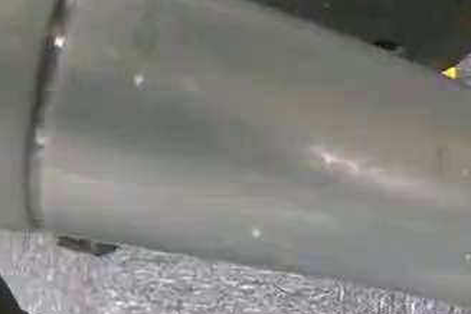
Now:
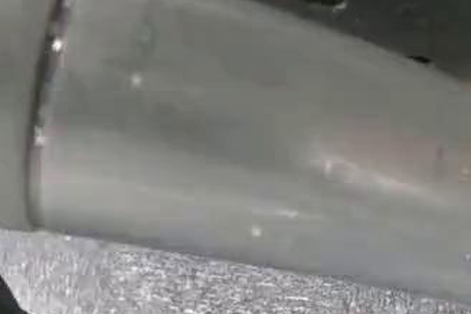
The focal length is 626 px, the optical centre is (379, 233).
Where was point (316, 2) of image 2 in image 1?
out of view
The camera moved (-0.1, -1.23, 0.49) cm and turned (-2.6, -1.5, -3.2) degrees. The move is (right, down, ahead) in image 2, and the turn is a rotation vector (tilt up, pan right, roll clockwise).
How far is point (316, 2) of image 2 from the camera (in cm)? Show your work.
Same point in image 1: out of view, so can't triangulate
Depth by eye ~ 12.7 cm
